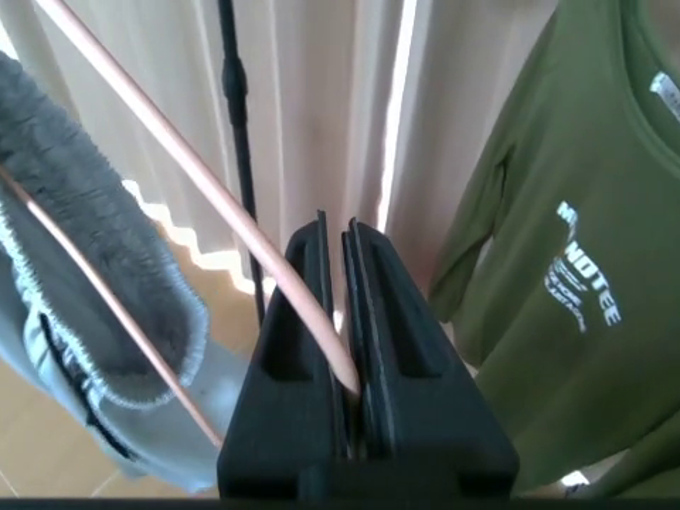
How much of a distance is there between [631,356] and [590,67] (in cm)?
24.9

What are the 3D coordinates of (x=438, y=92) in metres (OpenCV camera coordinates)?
(0.129, -0.217, 0.618)

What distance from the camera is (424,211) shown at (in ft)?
2.572

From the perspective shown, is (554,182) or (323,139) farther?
(323,139)

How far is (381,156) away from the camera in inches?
29.24

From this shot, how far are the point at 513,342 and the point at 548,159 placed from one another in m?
0.208

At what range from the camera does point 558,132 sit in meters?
0.471

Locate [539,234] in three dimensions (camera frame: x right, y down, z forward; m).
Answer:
(0.215, -0.022, 0.513)

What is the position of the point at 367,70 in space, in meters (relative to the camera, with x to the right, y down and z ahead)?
(0.037, -0.259, 0.642)

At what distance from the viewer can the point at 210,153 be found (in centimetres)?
109.1

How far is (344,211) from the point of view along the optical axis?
2.944ft

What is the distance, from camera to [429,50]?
1.882 ft

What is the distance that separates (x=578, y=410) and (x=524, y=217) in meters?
0.218

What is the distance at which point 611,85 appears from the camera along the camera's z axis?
0.391m

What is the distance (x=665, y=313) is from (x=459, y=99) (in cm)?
38.5

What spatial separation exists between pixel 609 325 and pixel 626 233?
79mm

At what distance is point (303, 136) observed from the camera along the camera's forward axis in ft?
2.590

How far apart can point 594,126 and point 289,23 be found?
417mm

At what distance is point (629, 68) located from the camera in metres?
0.375

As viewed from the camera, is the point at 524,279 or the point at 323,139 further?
the point at 323,139

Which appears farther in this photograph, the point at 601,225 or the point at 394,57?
the point at 394,57
